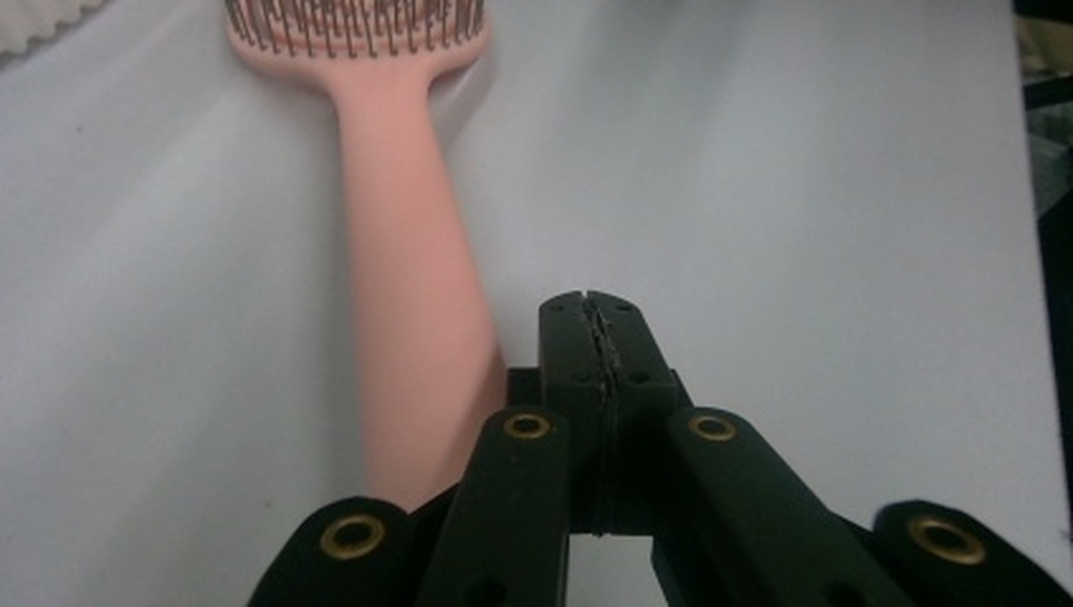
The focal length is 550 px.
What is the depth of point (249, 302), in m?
0.126
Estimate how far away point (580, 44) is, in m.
0.178
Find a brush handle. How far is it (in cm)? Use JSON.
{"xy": [431, 360], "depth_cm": 9.3}
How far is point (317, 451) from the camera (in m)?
0.114
